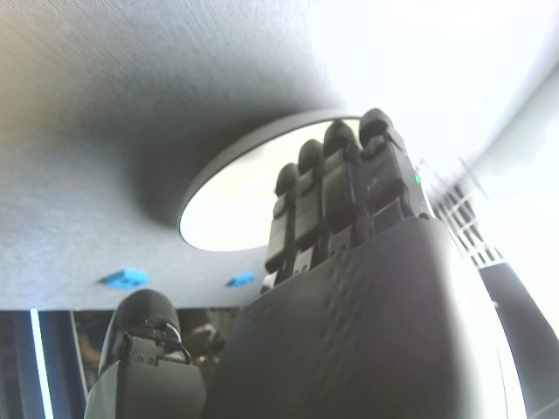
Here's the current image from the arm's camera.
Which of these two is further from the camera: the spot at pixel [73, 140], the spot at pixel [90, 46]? The spot at pixel [73, 140].
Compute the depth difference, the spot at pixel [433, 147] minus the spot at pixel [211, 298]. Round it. About -0.22 meters.
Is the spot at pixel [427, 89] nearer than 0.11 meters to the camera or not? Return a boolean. False
